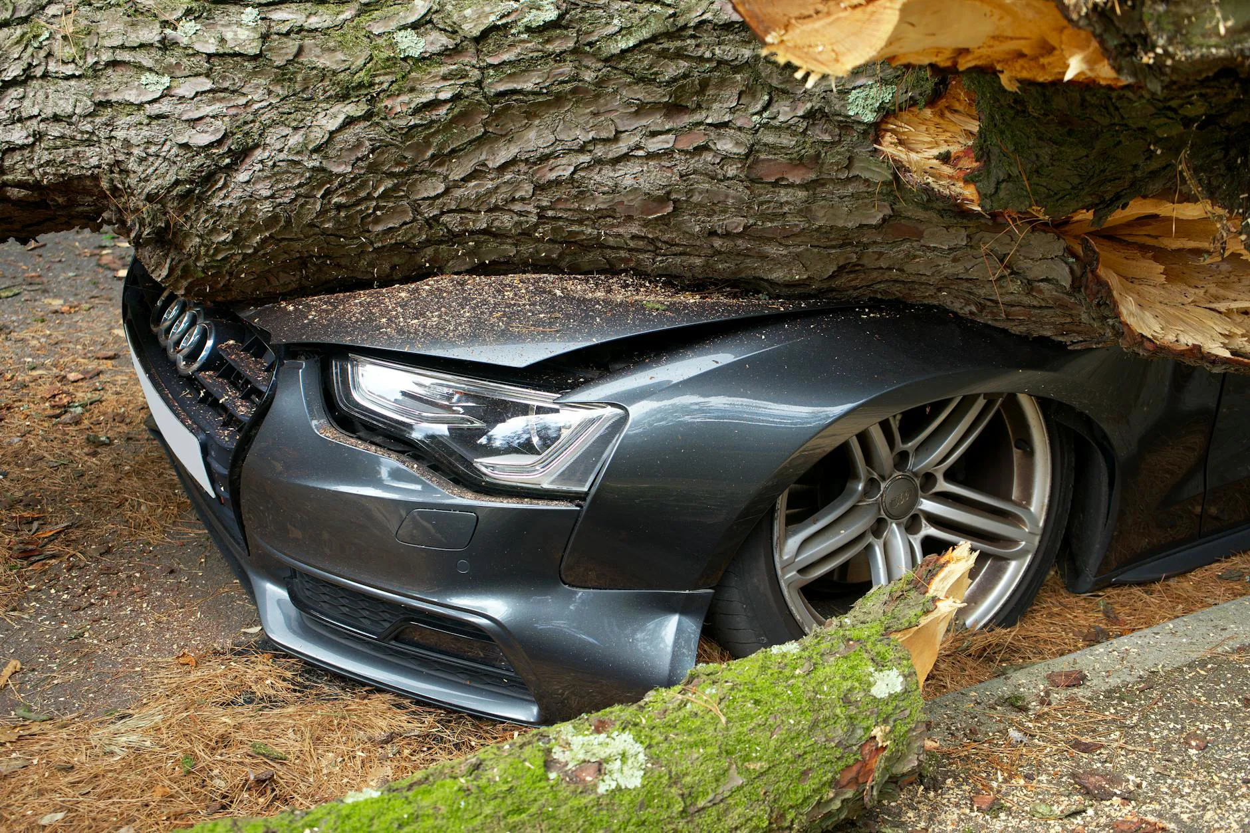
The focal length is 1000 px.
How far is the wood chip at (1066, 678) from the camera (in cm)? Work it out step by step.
Edges: (1047, 680), (1086, 676)
Real size ≈ 10.1 cm
Size in the image = √((1086 − 1047)² + (680 − 676)²) = 39 px
Depth = focal length × real size ÷ size in the image = 1000 × 10.1 ÷ 39 = 259.0 cm
